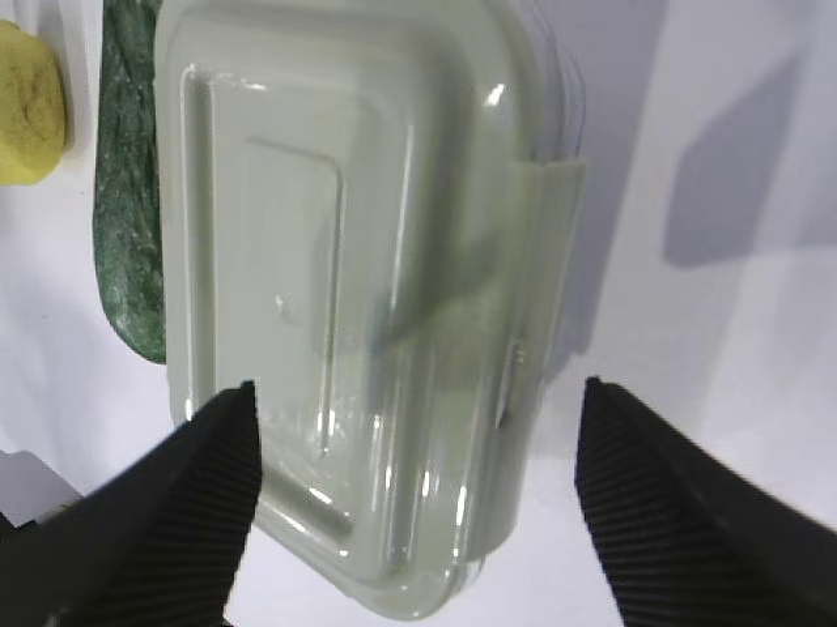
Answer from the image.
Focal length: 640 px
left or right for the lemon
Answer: Left
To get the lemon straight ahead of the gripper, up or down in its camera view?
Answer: Up
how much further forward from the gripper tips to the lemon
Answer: 18.7cm
